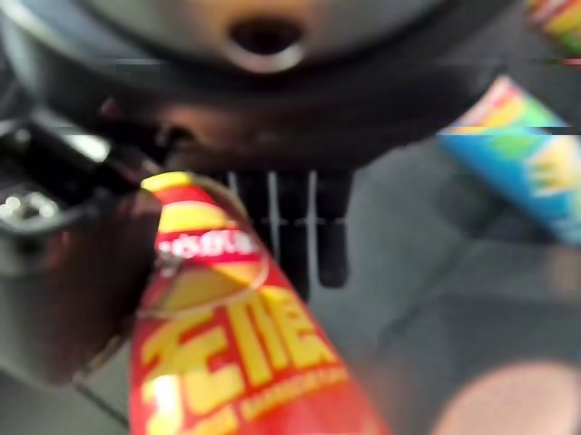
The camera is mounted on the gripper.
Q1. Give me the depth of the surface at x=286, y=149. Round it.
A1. 7 cm

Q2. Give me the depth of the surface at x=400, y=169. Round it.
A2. 38 cm

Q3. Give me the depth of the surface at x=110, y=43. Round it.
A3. 4 cm

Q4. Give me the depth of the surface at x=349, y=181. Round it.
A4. 11 cm

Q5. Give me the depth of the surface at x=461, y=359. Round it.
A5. 24 cm

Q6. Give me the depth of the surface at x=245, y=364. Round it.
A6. 5 cm

